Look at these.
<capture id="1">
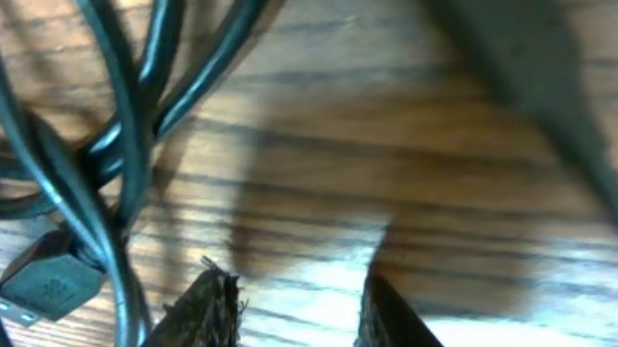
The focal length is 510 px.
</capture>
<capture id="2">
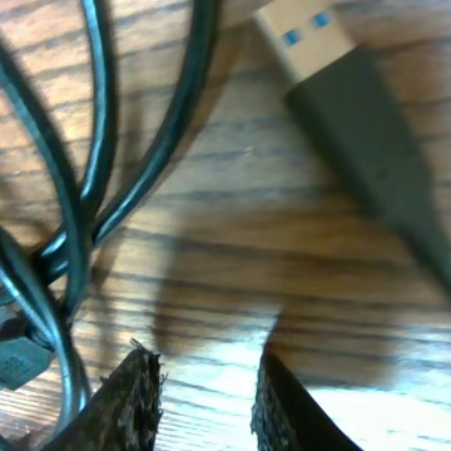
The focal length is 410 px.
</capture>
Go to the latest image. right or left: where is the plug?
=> Left
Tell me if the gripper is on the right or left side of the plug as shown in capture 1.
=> Right
